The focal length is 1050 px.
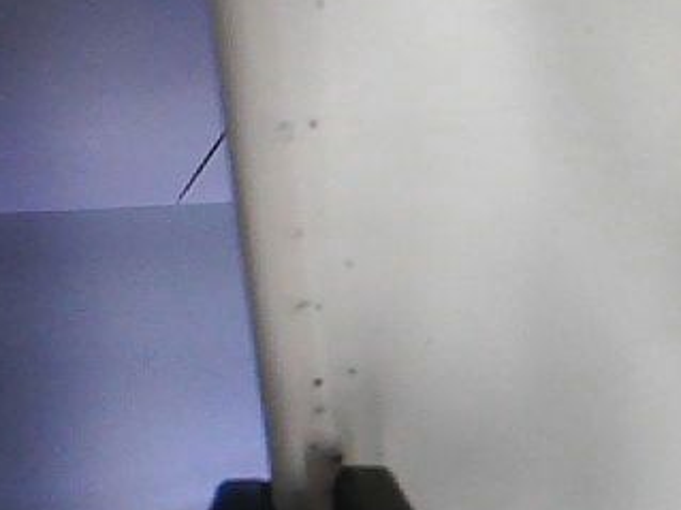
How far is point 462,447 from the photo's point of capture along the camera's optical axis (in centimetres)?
15.5

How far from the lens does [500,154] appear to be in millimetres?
155

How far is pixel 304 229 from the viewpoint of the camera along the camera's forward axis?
5.77 inches

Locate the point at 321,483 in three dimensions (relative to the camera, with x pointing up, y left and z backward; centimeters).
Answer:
(-2.8, 0.2, -13.0)

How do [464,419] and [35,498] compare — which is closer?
[464,419]

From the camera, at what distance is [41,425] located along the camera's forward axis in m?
0.925

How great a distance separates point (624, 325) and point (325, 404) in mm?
47

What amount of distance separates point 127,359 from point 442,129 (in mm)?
823

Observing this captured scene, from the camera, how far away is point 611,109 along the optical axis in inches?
6.20

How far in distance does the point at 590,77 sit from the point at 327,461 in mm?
68

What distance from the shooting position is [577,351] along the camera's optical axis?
0.159m

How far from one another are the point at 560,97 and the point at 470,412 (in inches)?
1.89

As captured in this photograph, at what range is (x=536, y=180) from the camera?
156 mm

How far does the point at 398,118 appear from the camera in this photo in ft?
0.495

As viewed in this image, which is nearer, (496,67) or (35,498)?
(496,67)

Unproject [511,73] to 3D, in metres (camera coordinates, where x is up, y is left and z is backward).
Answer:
(0.026, -0.025, -0.154)

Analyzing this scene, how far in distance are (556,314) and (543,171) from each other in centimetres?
2.1

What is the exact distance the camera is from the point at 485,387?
0.510ft

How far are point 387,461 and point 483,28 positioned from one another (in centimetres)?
6.4

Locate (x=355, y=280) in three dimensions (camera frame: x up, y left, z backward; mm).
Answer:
(-4, -2, -150)
